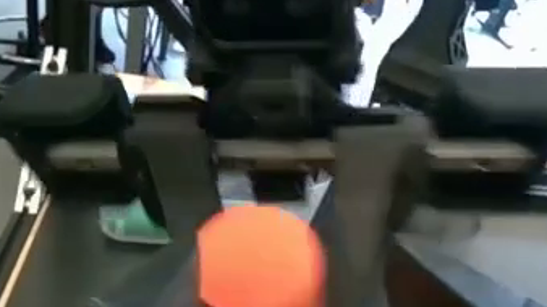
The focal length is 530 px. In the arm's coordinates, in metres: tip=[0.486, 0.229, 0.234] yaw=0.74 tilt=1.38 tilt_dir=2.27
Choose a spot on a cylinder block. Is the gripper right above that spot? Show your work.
Cylinder block: pixel (261, 290)
Spot straight below the gripper: (302, 272)
Error right in the image: about -0.008 m
Error up in the image: about -0.003 m
Image right, in the arm's axes = (cos(yaw), sin(yaw)) = (cos(0.74), sin(0.74)) = (0.738, 0.674)
Image up, in the arm's axes = (-sin(yaw), cos(yaw)) = (-0.674, 0.738)
Move = error right * image right + error up * image up = -0.008 * (0.738, 0.674) + (-0.003) * (-0.674, 0.738) = (-0.004, -0.008) m
Goal = tip + move = (0.486, 0.229) + (-0.004, -0.008) = (0.482, 0.221) m
Distance to move = sqrt((-0.004)^2 + (-0.008)^2) = 0.009 m
Lined up (within 0.02 m)? 0.009 < 0.02, so yes
